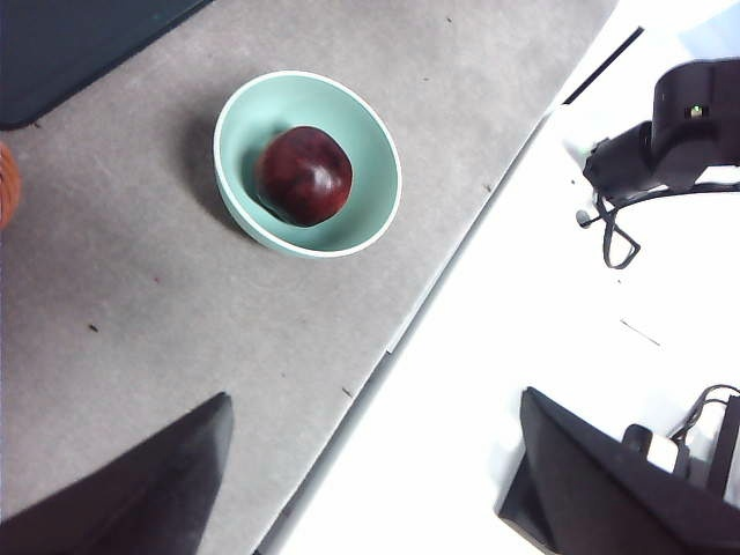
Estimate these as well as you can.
Operator: how wide the plum located at (x=303, y=175) is, in cm? Spell it out.
Robot: Six centimetres.
Operator: Please report the distance between the lens and the bowl located at (x=377, y=221). Answer in cm. Spell it out.
Robot: Thirty-four centimetres.
Operator: Judging from the image, how far is the plum located at (x=303, y=175) from the bowl located at (x=377, y=221), in cm? Spell it out.
Robot: Six centimetres.
